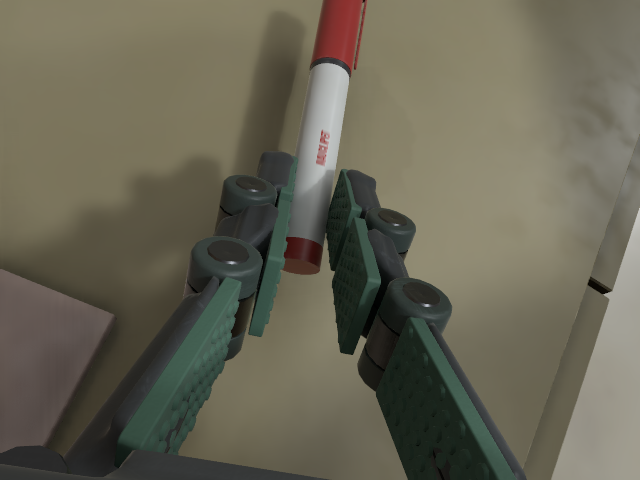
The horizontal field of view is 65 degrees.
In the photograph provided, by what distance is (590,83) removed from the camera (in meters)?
0.306

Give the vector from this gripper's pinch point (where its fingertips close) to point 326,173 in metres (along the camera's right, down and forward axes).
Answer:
(0.005, -0.017, 0.020)

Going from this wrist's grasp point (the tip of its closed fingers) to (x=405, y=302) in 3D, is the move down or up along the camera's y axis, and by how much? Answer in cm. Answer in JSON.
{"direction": "down", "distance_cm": 2.2}

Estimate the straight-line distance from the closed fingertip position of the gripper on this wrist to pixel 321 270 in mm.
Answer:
63

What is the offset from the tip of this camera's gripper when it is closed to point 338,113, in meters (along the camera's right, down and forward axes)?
(0.010, -0.042, 0.031)

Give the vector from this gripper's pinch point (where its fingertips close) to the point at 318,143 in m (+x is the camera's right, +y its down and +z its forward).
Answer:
(0.002, -0.028, 0.022)

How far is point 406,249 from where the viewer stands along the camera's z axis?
15.1 cm

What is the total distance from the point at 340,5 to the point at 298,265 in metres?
0.117

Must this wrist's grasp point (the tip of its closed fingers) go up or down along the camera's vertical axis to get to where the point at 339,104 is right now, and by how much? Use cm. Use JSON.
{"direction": "up", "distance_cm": 4.6}

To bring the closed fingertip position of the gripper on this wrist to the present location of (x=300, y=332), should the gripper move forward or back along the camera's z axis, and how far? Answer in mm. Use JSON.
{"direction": "forward", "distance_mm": 48}

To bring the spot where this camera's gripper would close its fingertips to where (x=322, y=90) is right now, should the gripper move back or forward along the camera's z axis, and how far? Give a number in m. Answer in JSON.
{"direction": "forward", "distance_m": 0.031}

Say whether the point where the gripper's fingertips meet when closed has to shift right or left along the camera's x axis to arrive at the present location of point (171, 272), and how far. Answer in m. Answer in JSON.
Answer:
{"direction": "left", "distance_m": 0.061}

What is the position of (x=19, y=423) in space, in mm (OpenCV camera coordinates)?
(-106, 65, 178)

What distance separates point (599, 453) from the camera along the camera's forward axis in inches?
31.76

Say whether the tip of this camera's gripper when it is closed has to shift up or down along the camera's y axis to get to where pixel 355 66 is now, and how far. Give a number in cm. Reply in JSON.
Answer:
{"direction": "up", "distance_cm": 6.6}

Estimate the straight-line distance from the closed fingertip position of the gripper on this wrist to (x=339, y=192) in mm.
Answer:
14

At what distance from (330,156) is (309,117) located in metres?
0.019

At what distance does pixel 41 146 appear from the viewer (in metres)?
0.222

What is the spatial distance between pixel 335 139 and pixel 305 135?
12mm

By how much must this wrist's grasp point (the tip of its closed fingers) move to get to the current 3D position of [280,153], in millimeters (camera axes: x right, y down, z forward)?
(-11, -22, 5)
